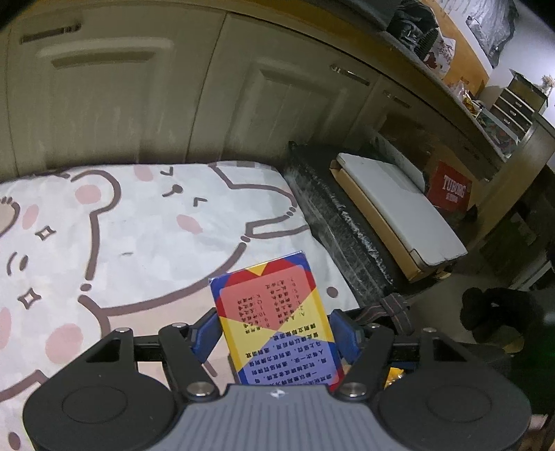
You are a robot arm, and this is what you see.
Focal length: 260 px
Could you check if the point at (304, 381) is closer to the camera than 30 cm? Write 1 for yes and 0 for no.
1

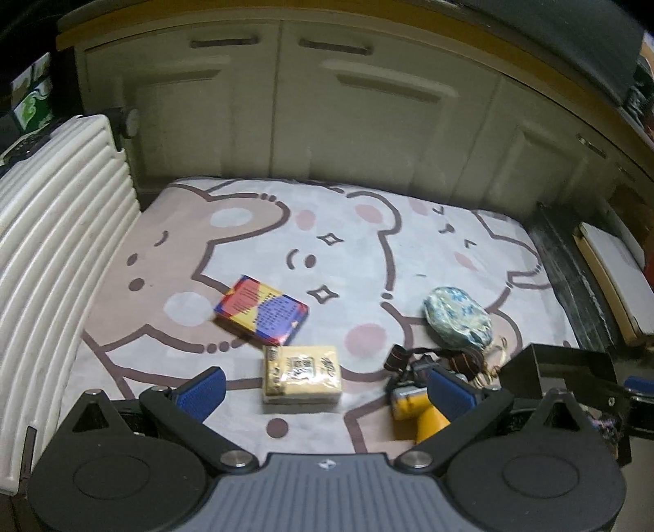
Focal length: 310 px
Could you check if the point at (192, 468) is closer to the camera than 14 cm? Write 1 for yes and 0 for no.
1

